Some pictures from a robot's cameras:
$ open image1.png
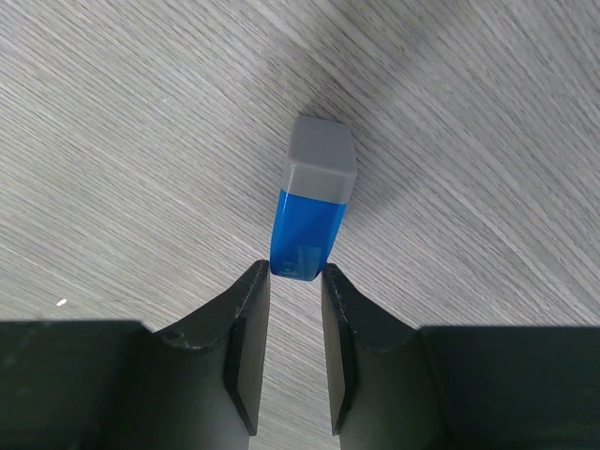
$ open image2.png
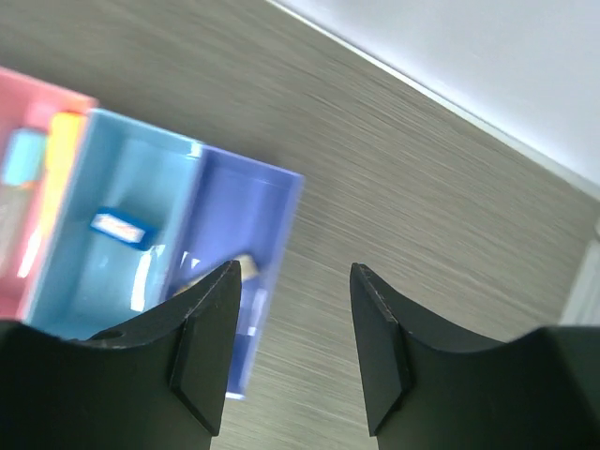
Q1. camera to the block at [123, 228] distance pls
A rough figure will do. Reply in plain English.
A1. It's about 258 mm away.

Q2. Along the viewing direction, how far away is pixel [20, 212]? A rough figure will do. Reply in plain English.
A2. The depth is 282 mm.

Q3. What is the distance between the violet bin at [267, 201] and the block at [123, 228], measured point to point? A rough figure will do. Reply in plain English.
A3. Roughly 124 mm.

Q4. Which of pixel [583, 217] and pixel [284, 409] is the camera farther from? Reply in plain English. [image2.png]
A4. It would be pixel [583, 217].

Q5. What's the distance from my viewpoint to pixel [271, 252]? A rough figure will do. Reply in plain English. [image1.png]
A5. Roughly 127 mm.

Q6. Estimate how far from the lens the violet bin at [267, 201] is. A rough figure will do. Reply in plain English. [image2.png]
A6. 334 mm or so.

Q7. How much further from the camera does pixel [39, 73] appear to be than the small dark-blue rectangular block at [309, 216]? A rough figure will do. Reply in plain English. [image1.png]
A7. 23 mm more distance.

